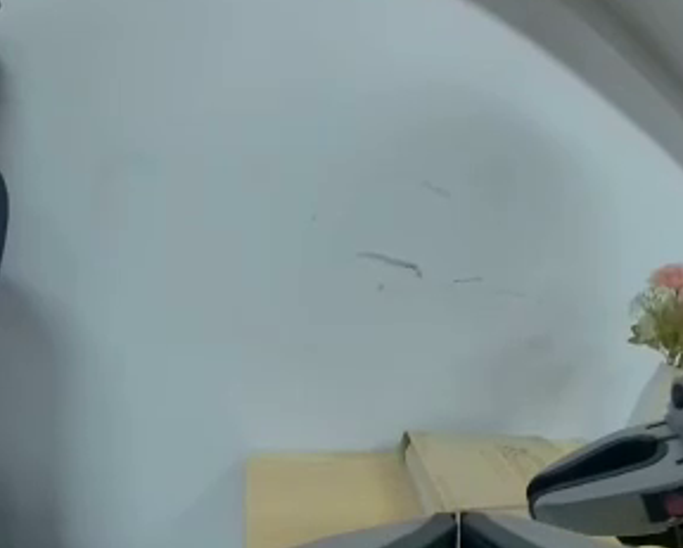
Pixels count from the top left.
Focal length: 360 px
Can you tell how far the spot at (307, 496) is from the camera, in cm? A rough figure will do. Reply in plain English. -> Roughly 35 cm.
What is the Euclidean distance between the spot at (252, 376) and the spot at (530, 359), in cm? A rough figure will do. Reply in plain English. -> Around 39 cm, point to point.
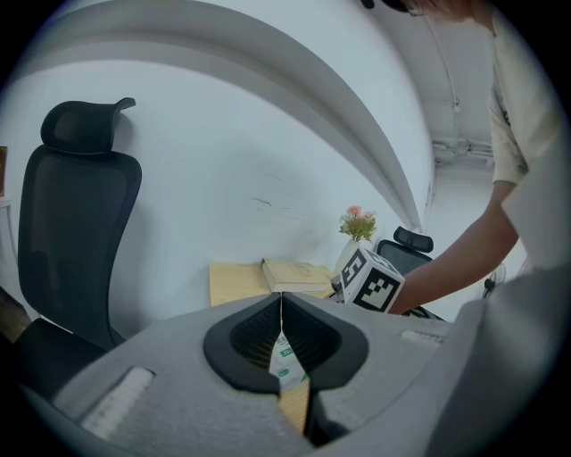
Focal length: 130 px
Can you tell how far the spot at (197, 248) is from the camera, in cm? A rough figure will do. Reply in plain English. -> Roughly 40 cm.
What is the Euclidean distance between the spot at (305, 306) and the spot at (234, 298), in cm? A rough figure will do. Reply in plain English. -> Around 31 cm, point to point.
